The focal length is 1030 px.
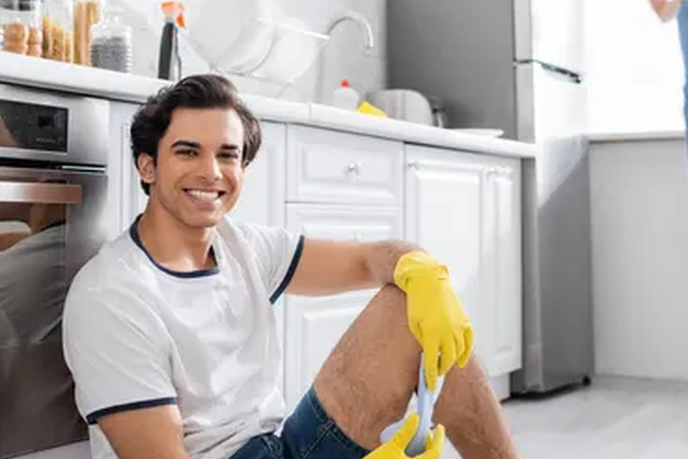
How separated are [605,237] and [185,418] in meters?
2.94

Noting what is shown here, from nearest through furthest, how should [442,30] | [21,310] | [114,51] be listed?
[21,310] → [114,51] → [442,30]

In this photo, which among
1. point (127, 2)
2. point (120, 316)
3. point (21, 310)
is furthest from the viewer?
point (127, 2)

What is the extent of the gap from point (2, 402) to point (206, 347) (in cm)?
38

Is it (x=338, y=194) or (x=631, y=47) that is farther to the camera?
(x=631, y=47)

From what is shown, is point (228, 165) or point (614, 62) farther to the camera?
point (614, 62)

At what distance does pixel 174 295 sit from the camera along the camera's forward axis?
57.6 inches

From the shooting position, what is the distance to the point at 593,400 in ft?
11.6

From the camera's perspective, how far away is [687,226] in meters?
3.93

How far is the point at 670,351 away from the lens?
3954 mm

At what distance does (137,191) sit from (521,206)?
199cm

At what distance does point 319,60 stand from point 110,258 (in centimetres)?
217

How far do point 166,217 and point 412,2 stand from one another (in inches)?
99.5

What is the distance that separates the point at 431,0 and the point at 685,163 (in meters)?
1.17

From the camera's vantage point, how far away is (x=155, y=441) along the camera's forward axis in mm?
1279

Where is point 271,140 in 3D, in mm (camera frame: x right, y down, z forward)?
(-158, -193, 2242)

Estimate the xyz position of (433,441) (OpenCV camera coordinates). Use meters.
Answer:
(0.12, 0.28, 1.39)

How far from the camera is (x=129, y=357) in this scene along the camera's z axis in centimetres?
133

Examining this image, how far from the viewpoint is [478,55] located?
12.0ft

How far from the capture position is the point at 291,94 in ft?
11.1

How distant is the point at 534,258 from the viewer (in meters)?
3.56

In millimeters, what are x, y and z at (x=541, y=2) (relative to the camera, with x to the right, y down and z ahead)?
(699, -801, 3615)

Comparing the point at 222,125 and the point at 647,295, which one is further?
the point at 647,295
